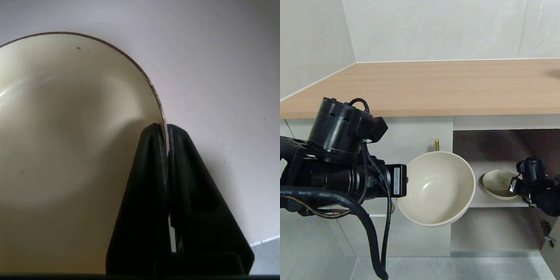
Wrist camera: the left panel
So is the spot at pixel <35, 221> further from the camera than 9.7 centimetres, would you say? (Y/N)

Y

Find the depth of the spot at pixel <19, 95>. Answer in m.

Roughly 0.183 metres

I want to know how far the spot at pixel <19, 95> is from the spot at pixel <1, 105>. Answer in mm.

Roughly 15 millimetres

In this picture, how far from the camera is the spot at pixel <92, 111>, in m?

Roughly 0.170 metres

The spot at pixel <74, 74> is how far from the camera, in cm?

Roughly 17.3 centimetres

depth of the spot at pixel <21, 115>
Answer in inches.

Roughly 7.2 inches

